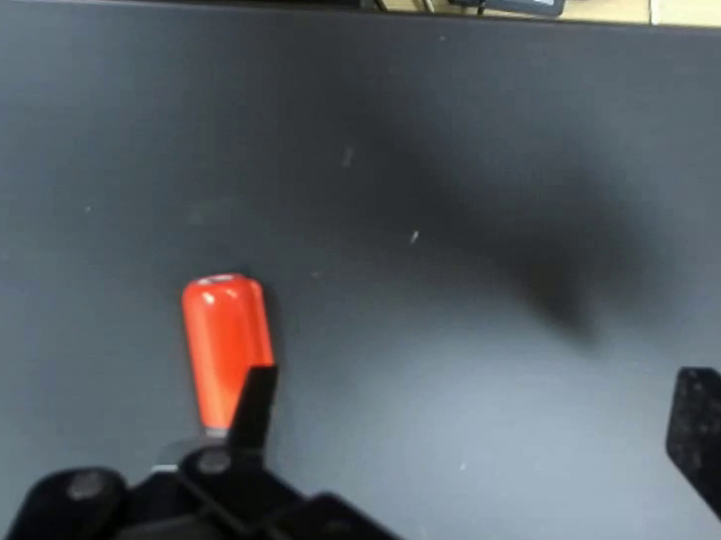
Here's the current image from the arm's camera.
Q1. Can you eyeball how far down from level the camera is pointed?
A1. 79°

